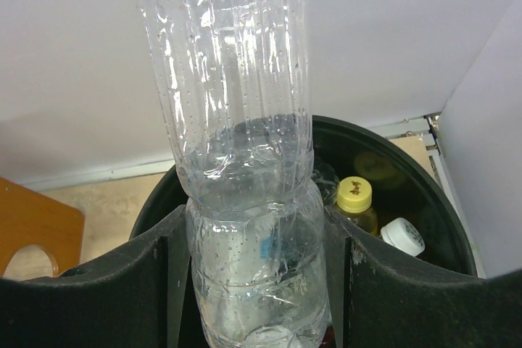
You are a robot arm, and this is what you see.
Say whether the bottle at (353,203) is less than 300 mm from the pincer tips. yes
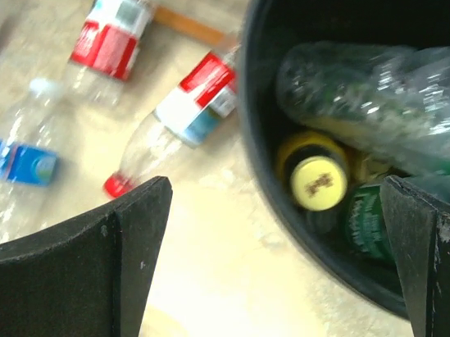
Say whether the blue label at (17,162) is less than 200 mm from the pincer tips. no
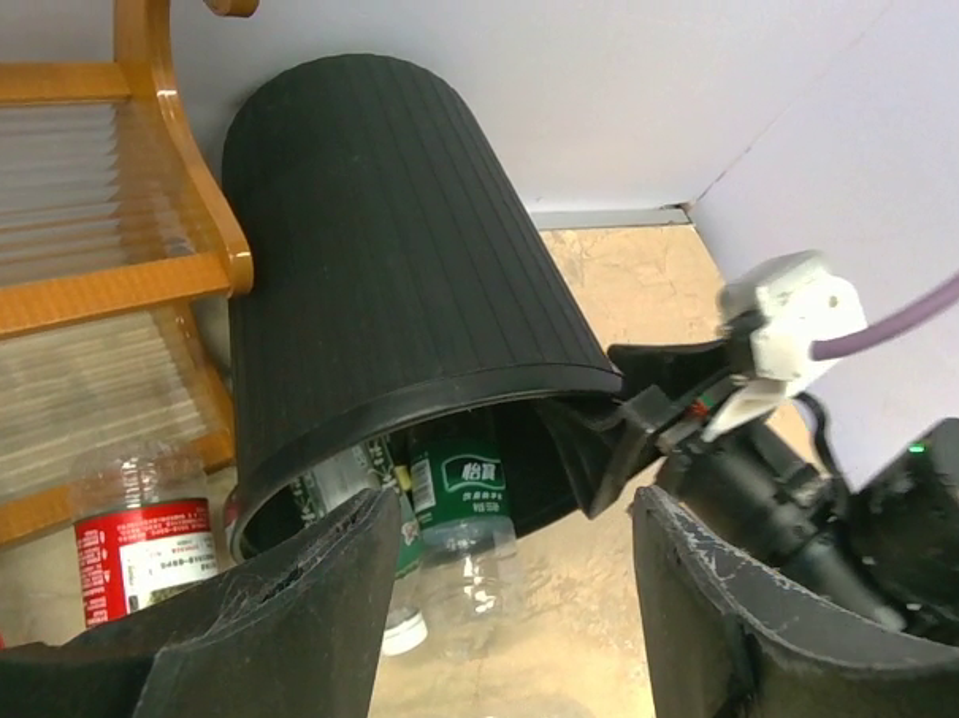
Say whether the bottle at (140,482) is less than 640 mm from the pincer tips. yes
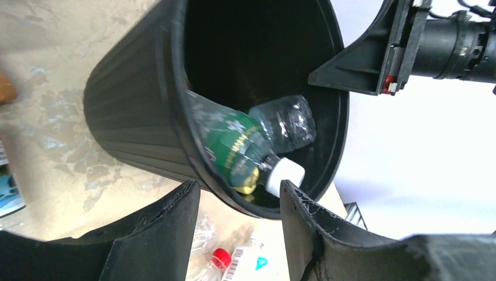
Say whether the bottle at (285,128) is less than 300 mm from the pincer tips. yes
